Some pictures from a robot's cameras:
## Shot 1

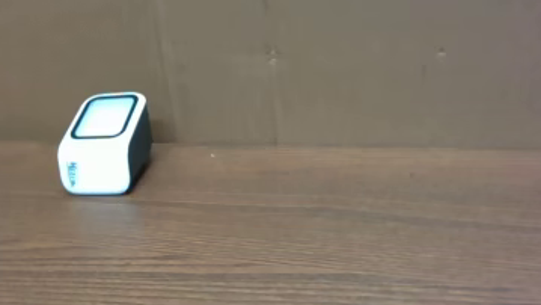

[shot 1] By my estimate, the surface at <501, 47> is 55.4 cm from the camera.
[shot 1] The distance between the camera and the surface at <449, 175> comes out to 54.6 cm.
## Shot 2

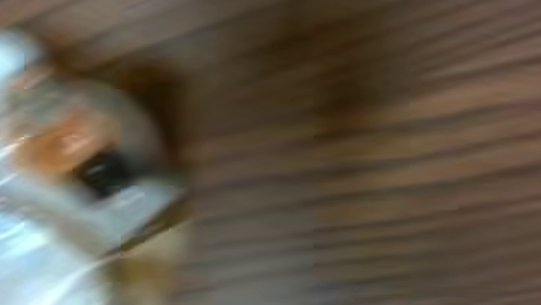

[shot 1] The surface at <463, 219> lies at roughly 46.5 cm from the camera.
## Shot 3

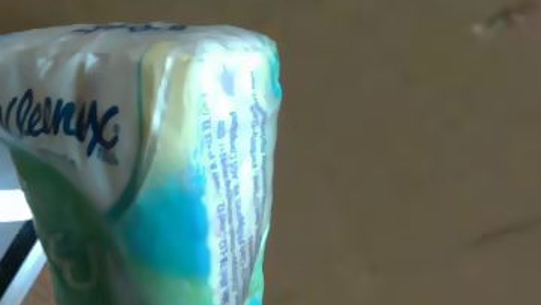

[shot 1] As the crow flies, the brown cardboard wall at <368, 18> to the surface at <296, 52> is 9.1 cm.
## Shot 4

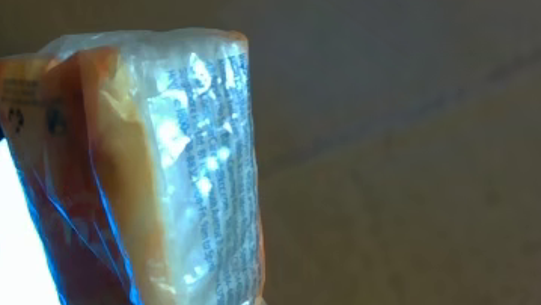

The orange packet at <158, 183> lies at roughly 6.6 cm from the camera.
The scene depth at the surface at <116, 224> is 6.7 cm.
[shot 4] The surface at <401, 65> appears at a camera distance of 19.6 cm.
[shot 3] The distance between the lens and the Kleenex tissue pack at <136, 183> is 5.9 cm.
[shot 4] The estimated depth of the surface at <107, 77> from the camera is 6.1 cm.
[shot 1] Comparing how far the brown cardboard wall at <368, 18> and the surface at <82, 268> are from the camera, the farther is the brown cardboard wall at <368, 18>.
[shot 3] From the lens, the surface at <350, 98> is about 20.6 cm away.
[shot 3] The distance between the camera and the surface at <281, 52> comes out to 19.8 cm.
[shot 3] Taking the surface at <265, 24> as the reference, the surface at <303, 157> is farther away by 3.6 cm.
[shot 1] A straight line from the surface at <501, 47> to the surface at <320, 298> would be 35.0 cm long.
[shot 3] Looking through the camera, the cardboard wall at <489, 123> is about 20.4 cm away.
